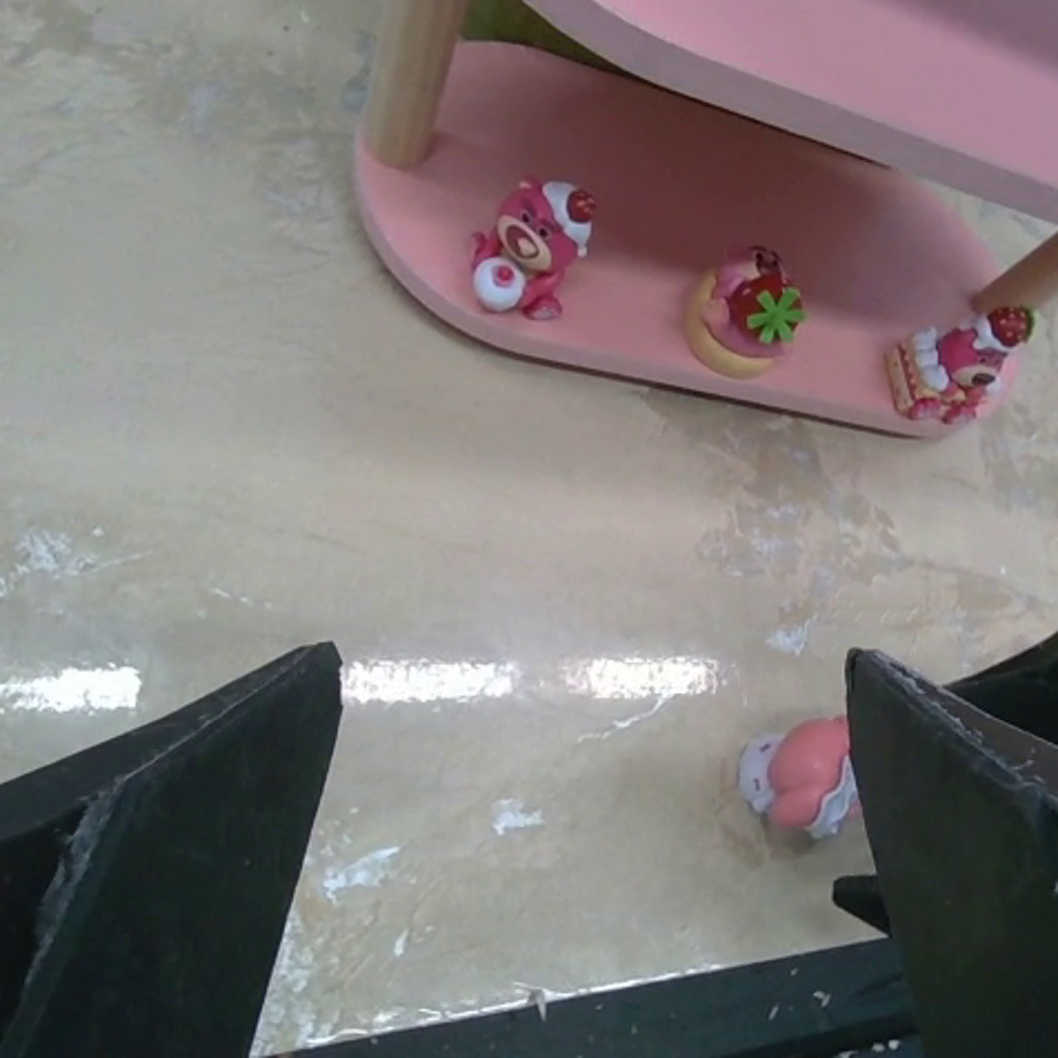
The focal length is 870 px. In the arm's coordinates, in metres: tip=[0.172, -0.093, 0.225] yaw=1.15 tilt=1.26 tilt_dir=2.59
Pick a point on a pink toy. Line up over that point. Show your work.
Pink toy: at (541, 234)
Spot straight below the gripper: (399, 794)
Error right in the image ≈ 0.024 m
Error up in the image ≈ 0.214 m
Image right, in the arm's axes = (cos(yaw), sin(yaw)) = (cos(1.15), sin(1.15)) = (0.408, 0.913)
Image up, in the arm's axes = (-sin(yaw), cos(yaw)) = (-0.913, 0.408)
Move = error right · image right + error up · image up = 0.024 · (0.408, 0.913) + 0.214 · (-0.913, 0.408) = (-0.186, 0.109) m
Goal = tip + move = (0.172, -0.093) + (-0.186, 0.109) = (-0.014, 0.016) m
Length of the move = √((-0.186)² + 0.109²) = 0.216 m
Lined up before moving (within 0.02 m)? 0.216 ≥ 0.02, so no
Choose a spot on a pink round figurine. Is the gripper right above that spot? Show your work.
Pink round figurine: at (796, 779)
Spot straight below the gripper: (399, 794)
Error right in the image ≈ 0.152 m
Error up in the image ≈ 0.008 m
Image right, in the arm's axes = (cos(yaw), sin(yaw)) = (cos(1.15), sin(1.15)) = (0.408, 0.913)
Image up, in the arm's axes = (-sin(yaw), cos(yaw)) = (-0.913, 0.408)
Move = error right · image right + error up · image up = 0.152 · (0.408, 0.913) + 0.008 · (-0.913, 0.408) = (0.055, 0.142) m
Goal = tip + move = (0.172, -0.093) + (0.055, 0.142) = (0.227, 0.049) m
Length of the move = √(0.055² + 0.142²) = 0.152 m
Lined up (within 0.02 m)? 0.152 ≥ 0.02, so no
